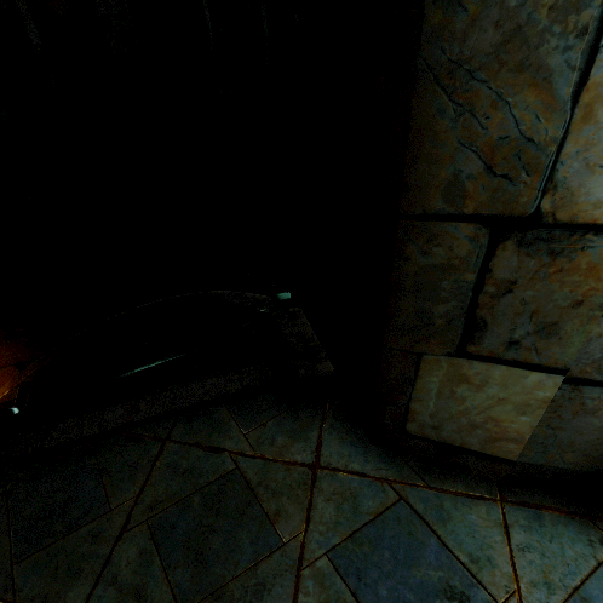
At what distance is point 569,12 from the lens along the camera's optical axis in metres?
0.95

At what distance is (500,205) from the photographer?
1255mm

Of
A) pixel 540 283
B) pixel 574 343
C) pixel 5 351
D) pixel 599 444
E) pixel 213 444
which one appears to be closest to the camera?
pixel 540 283

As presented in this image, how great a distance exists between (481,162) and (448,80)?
0.82 ft

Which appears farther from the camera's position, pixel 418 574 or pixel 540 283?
pixel 418 574

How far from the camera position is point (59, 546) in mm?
1874

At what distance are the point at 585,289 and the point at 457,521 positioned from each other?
4.23ft

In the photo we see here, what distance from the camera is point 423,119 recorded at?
1.17 metres

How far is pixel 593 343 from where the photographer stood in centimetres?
145

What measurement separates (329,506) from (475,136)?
5.90 feet

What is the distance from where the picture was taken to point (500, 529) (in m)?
1.93

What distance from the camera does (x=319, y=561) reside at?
182 centimetres

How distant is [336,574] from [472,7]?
2.14 meters

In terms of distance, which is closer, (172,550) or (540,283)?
(540,283)

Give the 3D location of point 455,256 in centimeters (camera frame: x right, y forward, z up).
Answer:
(53, 140, 16)

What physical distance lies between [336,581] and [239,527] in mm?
525

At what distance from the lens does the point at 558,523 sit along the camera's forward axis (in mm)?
1945

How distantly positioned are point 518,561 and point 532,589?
11 cm

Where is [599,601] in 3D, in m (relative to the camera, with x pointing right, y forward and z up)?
(1.24, 1.71, -1.26)

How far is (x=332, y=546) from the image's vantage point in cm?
187

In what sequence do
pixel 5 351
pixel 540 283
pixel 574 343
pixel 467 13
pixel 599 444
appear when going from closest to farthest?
1. pixel 467 13
2. pixel 540 283
3. pixel 574 343
4. pixel 599 444
5. pixel 5 351

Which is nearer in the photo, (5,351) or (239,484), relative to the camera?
(239,484)

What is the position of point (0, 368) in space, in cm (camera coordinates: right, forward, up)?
(-571, 683, -128)
